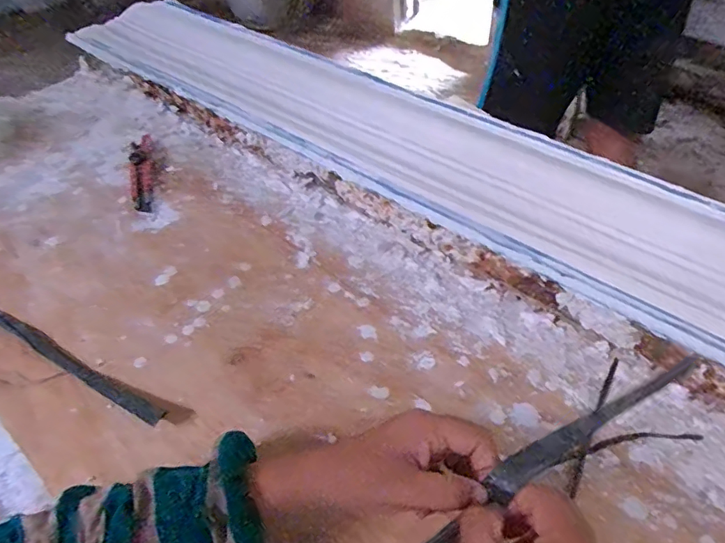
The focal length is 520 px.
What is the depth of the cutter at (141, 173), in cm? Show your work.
Opposite edges: (143, 135), (147, 212)
Physical span across the view ≈ 9.9 cm
Span in the image = √((147 − 143)² + (212 − 135)²) = 77 px
Distance = focal length × physical span ÷ span in the image = 520 × 9.9 ÷ 77 = 66.9 cm
